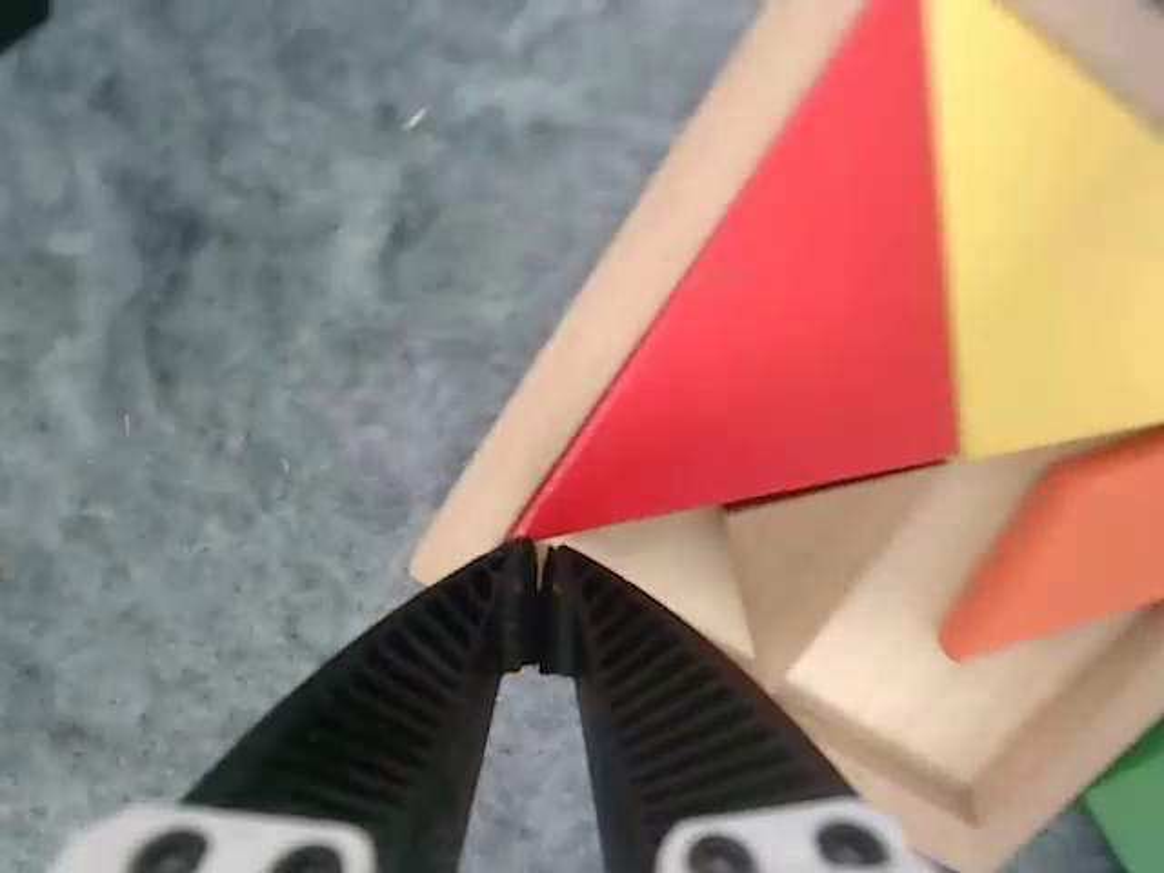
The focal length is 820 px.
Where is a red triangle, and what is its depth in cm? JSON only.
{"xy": [782, 348], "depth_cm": 11.6}
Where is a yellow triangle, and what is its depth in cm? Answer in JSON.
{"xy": [1037, 239], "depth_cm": 11.2}
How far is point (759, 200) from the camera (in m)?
0.109
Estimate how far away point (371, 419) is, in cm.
12.9
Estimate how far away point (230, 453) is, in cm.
13.0
